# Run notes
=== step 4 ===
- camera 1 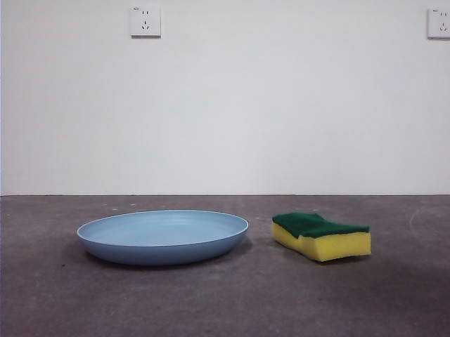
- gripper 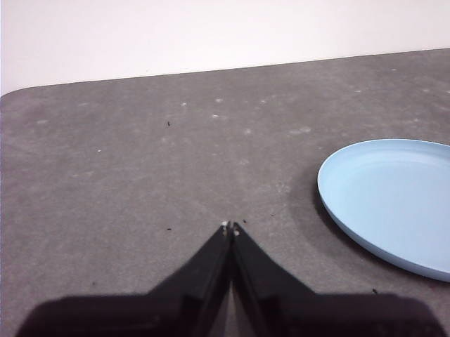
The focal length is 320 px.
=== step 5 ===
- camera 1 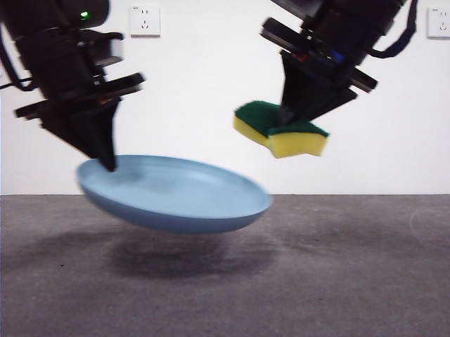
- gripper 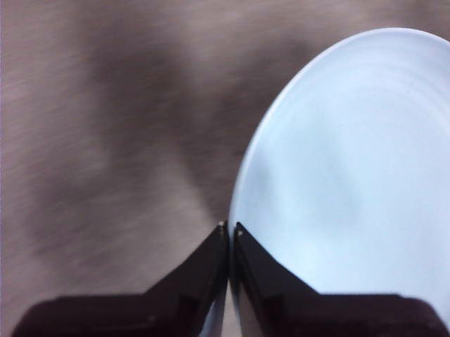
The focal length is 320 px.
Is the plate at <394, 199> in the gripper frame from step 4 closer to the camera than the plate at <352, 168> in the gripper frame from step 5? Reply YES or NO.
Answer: NO
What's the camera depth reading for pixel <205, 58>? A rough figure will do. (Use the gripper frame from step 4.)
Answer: 74 cm
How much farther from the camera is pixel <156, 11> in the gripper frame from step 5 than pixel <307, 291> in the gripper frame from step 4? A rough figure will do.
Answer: 17 cm
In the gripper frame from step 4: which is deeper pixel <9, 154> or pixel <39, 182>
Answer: pixel <9, 154>
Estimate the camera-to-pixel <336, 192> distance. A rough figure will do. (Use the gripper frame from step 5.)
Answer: 17 cm
